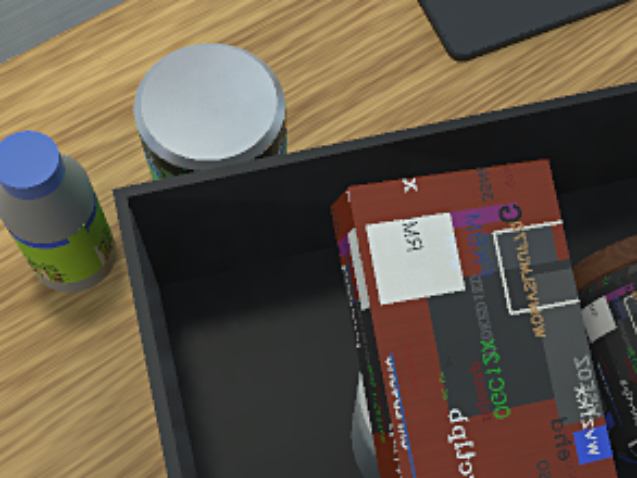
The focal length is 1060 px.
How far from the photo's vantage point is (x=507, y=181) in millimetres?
462

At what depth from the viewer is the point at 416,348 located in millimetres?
443

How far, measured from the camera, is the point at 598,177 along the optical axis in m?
0.629

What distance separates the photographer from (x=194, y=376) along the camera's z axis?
0.594 m

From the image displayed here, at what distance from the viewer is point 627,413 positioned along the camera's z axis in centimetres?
52.3

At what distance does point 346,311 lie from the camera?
1.999 ft

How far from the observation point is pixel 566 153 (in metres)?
0.584

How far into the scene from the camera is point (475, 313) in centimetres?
44.9

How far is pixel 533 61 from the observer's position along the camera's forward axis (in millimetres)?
680
